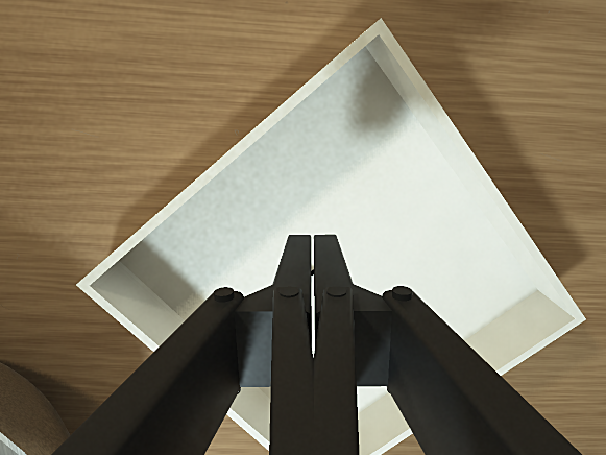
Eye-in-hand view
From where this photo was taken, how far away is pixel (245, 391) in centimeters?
about 22.8 cm
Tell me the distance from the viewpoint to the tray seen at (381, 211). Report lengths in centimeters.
about 20.9 cm
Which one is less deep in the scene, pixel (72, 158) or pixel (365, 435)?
pixel (72, 158)
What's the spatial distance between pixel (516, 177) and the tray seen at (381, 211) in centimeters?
about 7.6 cm
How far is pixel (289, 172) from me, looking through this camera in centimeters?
about 20.0 cm
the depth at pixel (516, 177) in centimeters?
about 20.9 cm
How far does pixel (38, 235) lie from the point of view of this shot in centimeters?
about 20.9 cm
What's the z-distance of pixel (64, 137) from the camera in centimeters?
about 19.4 cm
